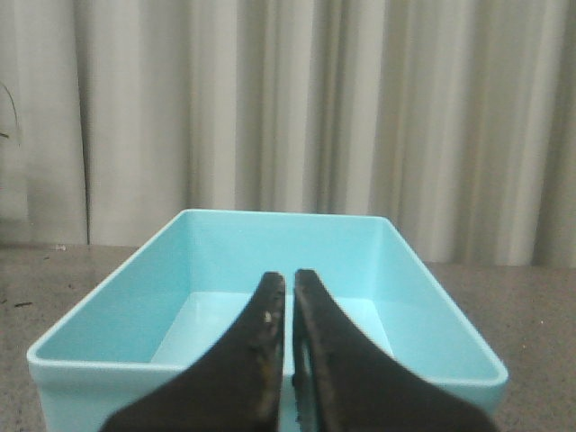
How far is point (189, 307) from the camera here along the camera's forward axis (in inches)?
19.24

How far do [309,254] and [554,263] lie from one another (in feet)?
1.439

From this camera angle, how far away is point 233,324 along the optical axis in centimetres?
8.4

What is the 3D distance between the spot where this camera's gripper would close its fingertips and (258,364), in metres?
0.049

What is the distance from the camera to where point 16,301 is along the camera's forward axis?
1.622ft

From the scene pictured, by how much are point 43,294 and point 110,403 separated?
0.350 meters

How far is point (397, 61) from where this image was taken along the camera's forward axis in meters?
0.664

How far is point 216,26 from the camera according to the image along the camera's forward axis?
0.650 m

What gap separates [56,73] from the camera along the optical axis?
2.086 ft

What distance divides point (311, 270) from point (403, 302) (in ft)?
1.025

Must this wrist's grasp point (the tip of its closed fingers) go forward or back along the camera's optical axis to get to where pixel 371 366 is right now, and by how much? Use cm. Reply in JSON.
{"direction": "back", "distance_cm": 4.9}

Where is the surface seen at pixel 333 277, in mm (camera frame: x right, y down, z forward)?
(53, 94, 522)

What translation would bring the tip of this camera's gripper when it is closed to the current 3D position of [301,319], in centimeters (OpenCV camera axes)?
(0.3, -0.9, -2.9)

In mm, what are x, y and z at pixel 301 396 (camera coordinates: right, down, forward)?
(3, 40, 91)

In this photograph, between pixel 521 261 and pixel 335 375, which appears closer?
pixel 335 375

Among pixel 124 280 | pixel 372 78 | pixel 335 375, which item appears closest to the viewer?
pixel 335 375

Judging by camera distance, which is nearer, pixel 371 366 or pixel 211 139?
pixel 371 366

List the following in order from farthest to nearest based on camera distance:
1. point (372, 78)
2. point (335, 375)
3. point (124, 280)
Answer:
point (372, 78) → point (124, 280) → point (335, 375)

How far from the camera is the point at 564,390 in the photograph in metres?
0.383

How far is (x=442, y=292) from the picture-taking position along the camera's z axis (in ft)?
1.022

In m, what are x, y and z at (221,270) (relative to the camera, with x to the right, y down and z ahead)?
(-0.079, 0.085, 0.521)

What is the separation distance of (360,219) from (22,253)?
485 millimetres

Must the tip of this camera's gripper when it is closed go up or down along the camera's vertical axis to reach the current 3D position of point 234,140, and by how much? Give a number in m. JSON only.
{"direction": "up", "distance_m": 0.119}

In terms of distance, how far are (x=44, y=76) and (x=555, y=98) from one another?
736 millimetres

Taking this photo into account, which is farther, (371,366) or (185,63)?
(185,63)

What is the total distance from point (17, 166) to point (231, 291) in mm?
396

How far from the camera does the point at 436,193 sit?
68.2 centimetres
